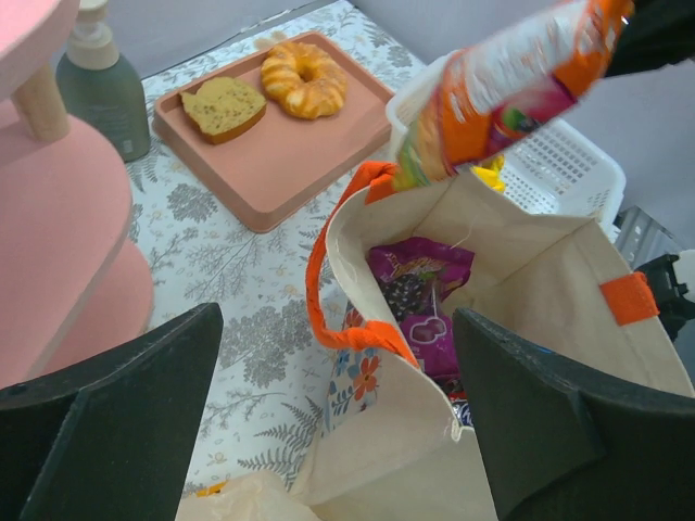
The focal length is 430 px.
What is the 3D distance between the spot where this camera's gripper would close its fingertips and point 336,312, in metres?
0.387

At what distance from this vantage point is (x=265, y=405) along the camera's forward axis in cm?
46.0

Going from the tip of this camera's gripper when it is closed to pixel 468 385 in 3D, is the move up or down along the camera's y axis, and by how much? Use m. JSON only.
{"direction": "down", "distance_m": 0.019}

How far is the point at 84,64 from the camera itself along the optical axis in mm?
421

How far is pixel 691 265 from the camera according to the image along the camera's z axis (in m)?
0.516

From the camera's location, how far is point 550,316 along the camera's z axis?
42.4 centimetres

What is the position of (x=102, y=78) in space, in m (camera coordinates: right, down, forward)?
(-0.244, -0.192, 0.436)

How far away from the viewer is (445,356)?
42.4 cm

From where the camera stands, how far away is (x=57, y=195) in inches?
11.71

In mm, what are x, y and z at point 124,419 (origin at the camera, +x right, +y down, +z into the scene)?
(-43, 31, 84)

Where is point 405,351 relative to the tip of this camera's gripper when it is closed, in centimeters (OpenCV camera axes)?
(4.5, 3.9, 13.1)

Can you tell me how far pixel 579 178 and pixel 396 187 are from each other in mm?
542

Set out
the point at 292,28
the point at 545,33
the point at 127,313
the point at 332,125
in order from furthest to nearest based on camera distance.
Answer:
1. the point at 292,28
2. the point at 332,125
3. the point at 127,313
4. the point at 545,33

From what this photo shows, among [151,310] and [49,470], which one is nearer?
[49,470]

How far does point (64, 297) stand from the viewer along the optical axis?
26.9 cm

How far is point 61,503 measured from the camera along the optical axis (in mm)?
69

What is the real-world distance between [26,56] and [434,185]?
12.41 inches

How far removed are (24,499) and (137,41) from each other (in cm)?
67.8

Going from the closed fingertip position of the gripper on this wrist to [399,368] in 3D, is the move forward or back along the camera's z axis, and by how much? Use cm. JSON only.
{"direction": "forward", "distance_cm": 12.2}

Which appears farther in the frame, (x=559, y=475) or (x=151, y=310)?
(x=151, y=310)

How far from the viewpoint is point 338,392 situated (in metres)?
0.405

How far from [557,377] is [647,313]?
1.105ft

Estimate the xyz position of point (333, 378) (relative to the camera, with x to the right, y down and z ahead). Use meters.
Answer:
(-0.005, 0.115, 0.431)

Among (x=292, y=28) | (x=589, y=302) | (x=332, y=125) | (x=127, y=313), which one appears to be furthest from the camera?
(x=292, y=28)

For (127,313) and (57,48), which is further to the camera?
(127,313)

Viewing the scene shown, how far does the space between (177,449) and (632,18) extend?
300 mm

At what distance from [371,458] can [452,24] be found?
801 mm
